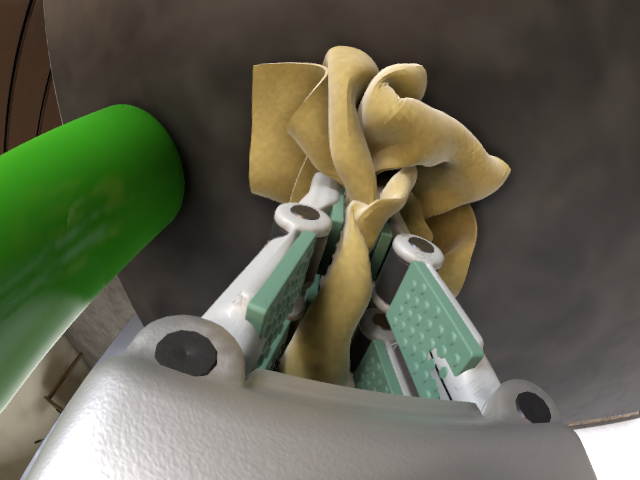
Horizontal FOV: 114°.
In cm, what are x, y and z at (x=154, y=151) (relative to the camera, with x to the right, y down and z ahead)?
(-7.4, -4.0, 12.8)

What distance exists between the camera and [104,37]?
117 mm

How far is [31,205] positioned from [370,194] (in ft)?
0.36

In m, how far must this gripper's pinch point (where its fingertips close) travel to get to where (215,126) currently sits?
0.08

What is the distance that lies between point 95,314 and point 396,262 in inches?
113.67

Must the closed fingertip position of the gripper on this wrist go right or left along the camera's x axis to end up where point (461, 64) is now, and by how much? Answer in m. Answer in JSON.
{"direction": "right", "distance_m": 0.045}

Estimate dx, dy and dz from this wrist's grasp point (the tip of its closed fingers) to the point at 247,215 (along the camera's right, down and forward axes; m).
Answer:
(-0.044, -0.017, 0.030)

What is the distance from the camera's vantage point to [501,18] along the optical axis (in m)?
0.09

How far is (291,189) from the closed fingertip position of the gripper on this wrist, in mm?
34

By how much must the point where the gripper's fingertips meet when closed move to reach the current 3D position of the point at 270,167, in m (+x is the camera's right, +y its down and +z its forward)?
(-0.028, -0.035, 0.003)

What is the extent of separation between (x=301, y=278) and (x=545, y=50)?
12.2 centimetres

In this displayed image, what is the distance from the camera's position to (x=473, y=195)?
0.371 feet

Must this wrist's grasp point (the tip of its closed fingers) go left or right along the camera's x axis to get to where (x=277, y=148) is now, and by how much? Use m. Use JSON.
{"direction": "left", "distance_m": 0.025}

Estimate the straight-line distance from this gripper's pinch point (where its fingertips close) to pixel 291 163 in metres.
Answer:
0.04

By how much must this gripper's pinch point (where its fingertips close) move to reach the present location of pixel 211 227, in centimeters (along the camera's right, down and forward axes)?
(-6.7, -1.1, 4.0)

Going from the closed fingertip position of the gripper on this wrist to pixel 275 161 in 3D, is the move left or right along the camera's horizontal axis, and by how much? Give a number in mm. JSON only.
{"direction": "left", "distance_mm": 26}

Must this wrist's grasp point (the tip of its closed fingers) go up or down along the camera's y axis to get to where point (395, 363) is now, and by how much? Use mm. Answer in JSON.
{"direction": "down", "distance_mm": 32}

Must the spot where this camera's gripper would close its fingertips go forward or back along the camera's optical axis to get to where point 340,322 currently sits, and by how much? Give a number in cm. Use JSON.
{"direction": "back", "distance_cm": 4.6}

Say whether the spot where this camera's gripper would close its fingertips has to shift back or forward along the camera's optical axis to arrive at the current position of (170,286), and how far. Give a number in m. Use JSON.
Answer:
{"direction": "forward", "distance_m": 0.079}

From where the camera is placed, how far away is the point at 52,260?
0.258 feet
